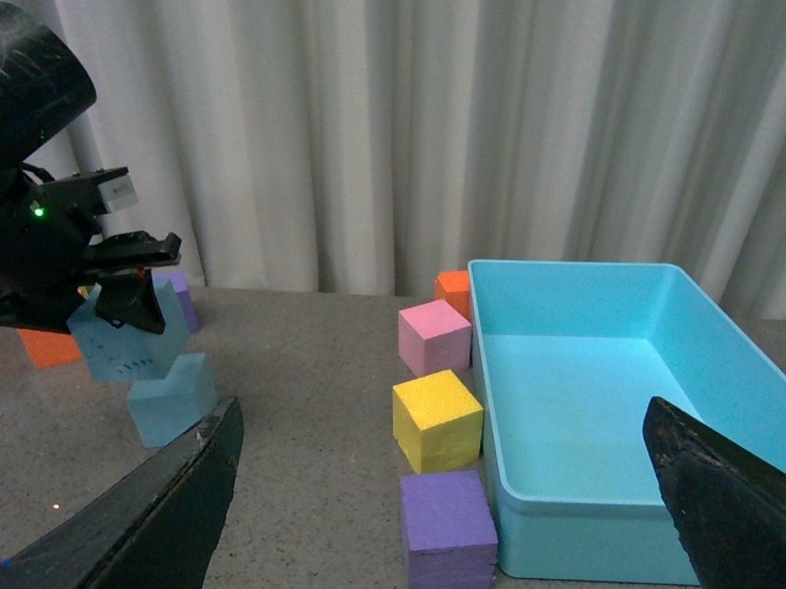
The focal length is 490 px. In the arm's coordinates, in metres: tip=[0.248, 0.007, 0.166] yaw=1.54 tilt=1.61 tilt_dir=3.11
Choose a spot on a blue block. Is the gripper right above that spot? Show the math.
Blue block: at (167, 405)
Spot straight below the gripper: below the picture
Gap right in the picture ~ -0.213 m
Gap up in the picture ~ 0.256 m
Picture right, in the arm's axes = (cos(yaw), sin(yaw)) = (cos(1.54), sin(1.54)) = (0.031, 1.000)
Picture up, in the arm's axes = (-sin(yaw), cos(yaw)) = (-1.000, 0.031)
Move = gap right * picture right + gap up * picture up = -0.213 * (0.031, 1.000) + 0.256 * (-1.000, 0.031) = (-0.263, -0.205) m
New position = tip + move = (0.248, 0.007) + (-0.263, -0.205) = (-0.015, -0.198) m
Distance to move = sqrt((-0.263)**2 + (-0.205)**2) = 0.333 m
Lined up (within 0.02 m)? 0.333 >= 0.02, so no
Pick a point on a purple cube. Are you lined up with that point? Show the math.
Purple cube: at (448, 533)
Spot straight below the gripper: below the picture
Gap right in the picture ~ 0.022 m
Gap up in the picture ~ 0.131 m
Picture right, in the arm's axes = (cos(yaw), sin(yaw)) = (cos(1.54), sin(1.54)) = (0.031, 1.000)
Picture up, in the arm's axes = (-sin(yaw), cos(yaw)) = (-1.000, 0.031)
Move = gap right * picture right + gap up * picture up = 0.022 * (0.031, 1.000) + 0.131 * (-1.000, 0.031) = (-0.130, 0.026) m
New position = tip + move = (0.248, 0.007) + (-0.130, 0.026) = (0.118, 0.033) m
Distance to move = sqrt((-0.130)**2 + 0.026**2) = 0.133 m
Lined up (within 0.02 m)? 0.133 >= 0.02, so no
